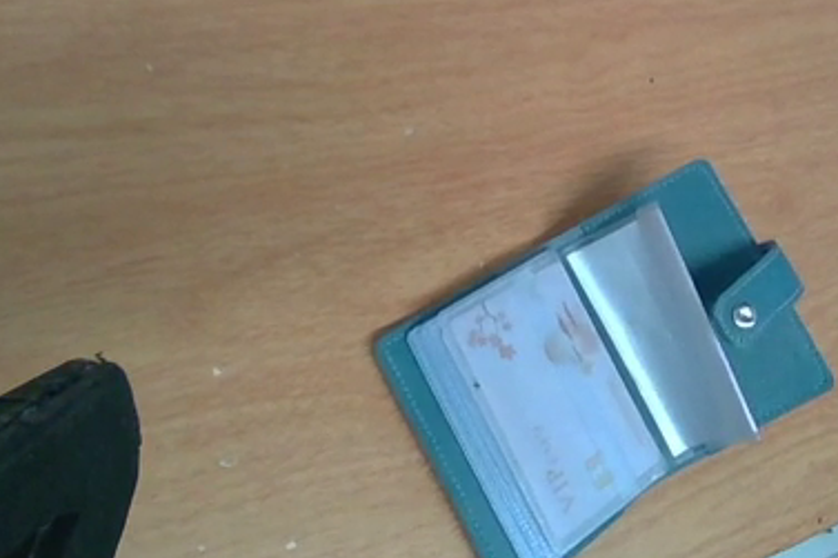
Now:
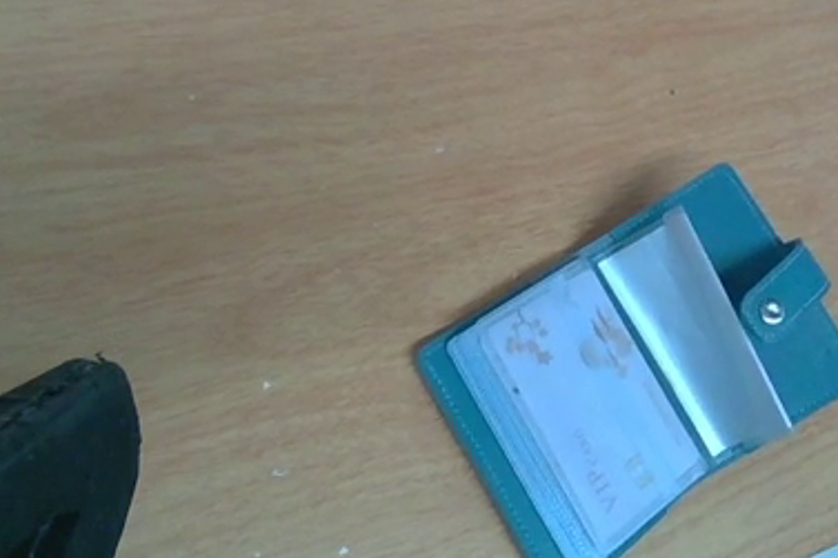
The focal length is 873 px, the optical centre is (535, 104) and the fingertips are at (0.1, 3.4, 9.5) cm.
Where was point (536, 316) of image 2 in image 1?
[501, 309]
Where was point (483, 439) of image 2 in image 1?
[440, 433]
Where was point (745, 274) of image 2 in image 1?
[718, 274]
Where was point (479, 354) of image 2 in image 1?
[440, 347]
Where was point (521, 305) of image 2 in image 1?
[485, 297]
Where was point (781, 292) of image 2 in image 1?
[754, 295]
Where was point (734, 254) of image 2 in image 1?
[708, 253]
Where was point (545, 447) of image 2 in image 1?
[504, 444]
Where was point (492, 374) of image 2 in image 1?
[453, 368]
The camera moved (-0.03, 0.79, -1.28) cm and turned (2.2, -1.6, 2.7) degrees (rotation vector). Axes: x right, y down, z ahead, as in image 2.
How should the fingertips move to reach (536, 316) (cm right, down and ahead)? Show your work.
In image 1: (501, 309)
Lens distortion: small
With the camera's turn undone = (501, 309) rotated by (-2.2, 1.6, -2.7) degrees = (536, 345)
Disparity in y = 345 − 316 = 29 px
Pixels from centre = 345 − 104 = 241 px
Depth = (focal length × move down − pixels from centre × move ahead) / disparity = (873 × 0.79 − 241 × (-1.28)) / 29 = (689.67 − (-308.48)) / 29 = 998.15 / 29 = 34.4 cm
Right of the camera = (x − centre x) × depth / focal length = (536 − 535) × 34.4 / 873 = 0.0 cm
Down from the camera = (y − centre y) × depth / focal length = (316 − 104) × 34.4 / 873 = 8.4 cm
From the fingertips = (right, down, depth) − fingertips = (0.0, 8.4, 34.4) − (0.1, 3.4, 9.5) = (-0.1, 5.0, 24.9) cm
Would the fingertips close on that exact spot? no
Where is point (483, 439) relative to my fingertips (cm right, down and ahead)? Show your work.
In image 1: (440, 433)
Lens distortion: small
With the camera's turn undone = (440, 433) rotated by (-2.2, 1.6, -2.7) degrees = (480, 475)
Disparity in y = 475 − 439 = 36 px
Pixels from centre = 475 − 104 = 371 px
Depth = (focal length × move down − pixels from centre × move ahead) / disparity = (873 × 0.79 − 371 × (-1.28)) / 36 = (689.67 − (-474.88)) / 36 = 1164.55 / 36 = 32.3 cm
Right of the camera = (x − centre x) × depth / focal length = (483 − 535) × 32.3 / 873 = -1.9 cm
Down from the camera = (y − centre y) × depth / focal length = (439 − 104) × 32.3 / 873 = 12.4 cm
From the fingertips = (right, down, depth) − fingertips = (-1.9, 12.4, 32.3) − (0.1, 3.4, 9.5) = (-2.0, 9.0, 22.8) cm
Would the fingertips close on that exact spot? no
